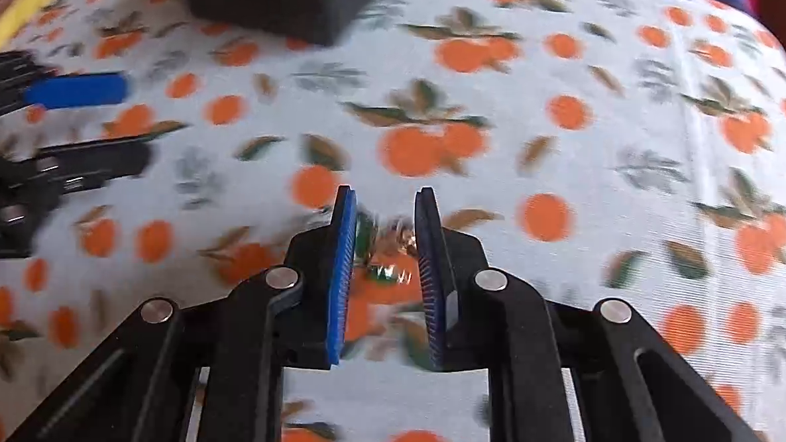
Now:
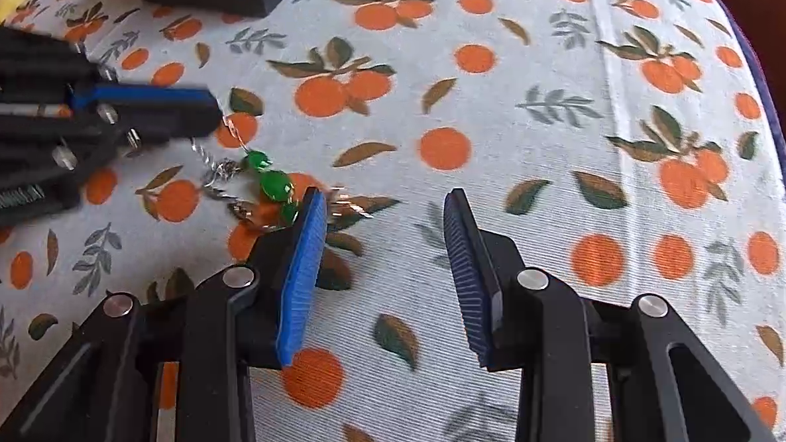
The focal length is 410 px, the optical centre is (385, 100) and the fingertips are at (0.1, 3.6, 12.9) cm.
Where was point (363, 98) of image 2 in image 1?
[458, 155]
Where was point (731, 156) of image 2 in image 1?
out of view
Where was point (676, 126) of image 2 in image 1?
[751, 190]
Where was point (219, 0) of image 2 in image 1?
[280, 22]
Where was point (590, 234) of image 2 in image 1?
[678, 304]
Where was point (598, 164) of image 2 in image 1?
[685, 232]
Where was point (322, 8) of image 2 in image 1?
[399, 41]
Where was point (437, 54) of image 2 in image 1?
[530, 106]
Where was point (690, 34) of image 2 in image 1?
[760, 86]
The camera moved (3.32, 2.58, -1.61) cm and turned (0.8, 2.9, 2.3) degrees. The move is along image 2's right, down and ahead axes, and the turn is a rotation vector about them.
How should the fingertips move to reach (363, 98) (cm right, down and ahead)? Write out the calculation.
Same point in image 1: (458, 155)
Lens distortion: small
Corrected for the turn = (458, 155) rotated by (-0.8, -2.9, -2.3) degrees = (439, 158)
Shift in x = 439 - 363 = 76 px
Pixels from centre = 439 - 385 = 54 px
Depth = (focal length × move right - pixels from centre × move ahead) / shift = (410 × 3.32 - 54 × (-1.61)) / 76 = (1361.2 - (-86.94)) / 76 = 1448.14 / 76 = 19.1 cm
Right of the camera = (x - centre x) × depth / focal length = (363 - 385) × 19.1 / 410 = -1.0 cm
Down from the camera = (y - centre y) × depth / focal length = (98 - 100) × 19.1 / 410 = -0.1 cm
Offset = (right, down, depth) - fingertips = (-1.0, -0.1, 19.1) - (0.1, 3.6, 12.9) = (-1.1, -3.7, 6.2) cm
Is that point where the fingertips would close? no
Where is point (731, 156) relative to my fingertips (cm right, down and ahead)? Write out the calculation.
Same point in image 1: out of view, so can't triangulate
Depth ≈ 14.3 cm
Right of the camera ≈ 16.7 cm
Down from the camera ≈ 2.7 cm
Offset = (right, down, depth) - fingertips = (16.7, 2.7, 14.3) - (0.1, 3.6, 12.9) = (16.6, -0.9, 1.4) cm
Is that point where the fingertips would close? no
